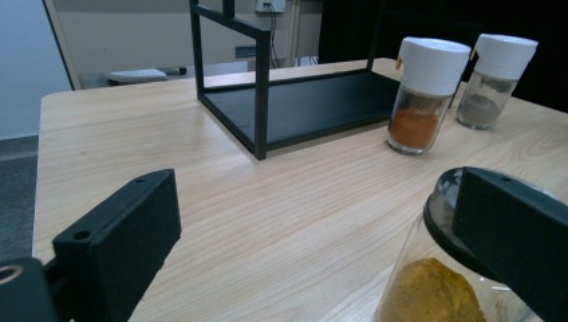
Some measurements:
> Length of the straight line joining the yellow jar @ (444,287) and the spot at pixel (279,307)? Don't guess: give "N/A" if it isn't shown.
10.5 cm
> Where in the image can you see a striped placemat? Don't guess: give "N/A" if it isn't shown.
N/A
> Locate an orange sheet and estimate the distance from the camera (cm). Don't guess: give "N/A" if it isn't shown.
N/A
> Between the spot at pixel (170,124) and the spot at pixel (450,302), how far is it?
38.1 cm
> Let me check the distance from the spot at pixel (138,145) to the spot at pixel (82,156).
5.9 cm
